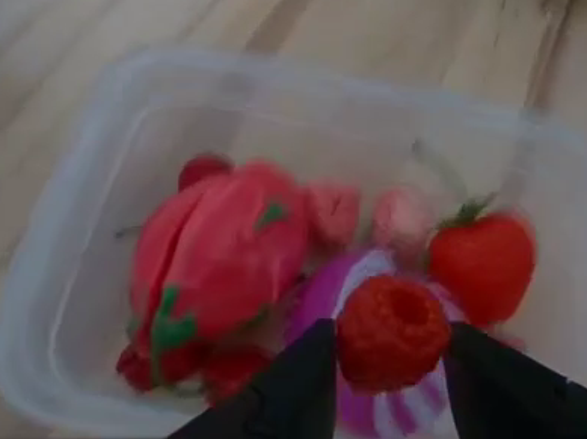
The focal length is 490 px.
Q: If this were one lens of a stereo pair, which would show the smaller disparity between left and right images: the red berry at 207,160 or the strawberry at 391,320?
A: the red berry
Q: If the image is cropped to the columns between its left edge and the strawberry at 391,320's center, is the red berry's center inside the crop?
A: yes
Q: To list the red berry ahead of the strawberry at 391,320 when naming things across the image from one edge to the other, which edge, right or left, do you begin at?
A: left
Q: Would a camera move just long enough to touch the red berry be too short to touch the strawberry at 391,320?
A: no
